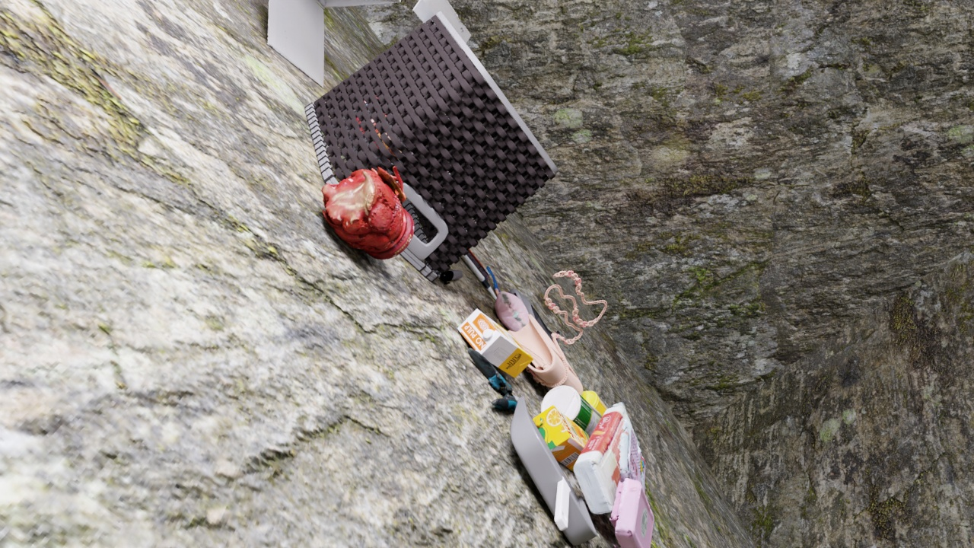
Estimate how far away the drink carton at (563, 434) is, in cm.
101.7
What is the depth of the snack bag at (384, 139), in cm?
124.3
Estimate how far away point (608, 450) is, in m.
0.992
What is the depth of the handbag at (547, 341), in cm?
118.5
